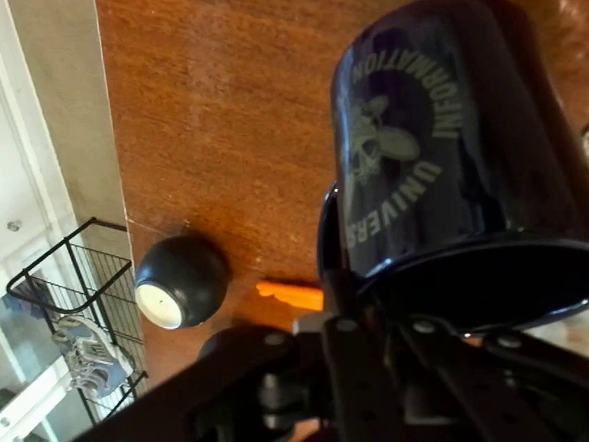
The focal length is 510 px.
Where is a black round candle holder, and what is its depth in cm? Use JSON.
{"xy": [182, 281], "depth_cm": 35.5}
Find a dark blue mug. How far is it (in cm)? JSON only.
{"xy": [457, 138], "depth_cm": 14.2}
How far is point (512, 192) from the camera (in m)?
0.131
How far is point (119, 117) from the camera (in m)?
0.356
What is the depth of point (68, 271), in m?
1.777
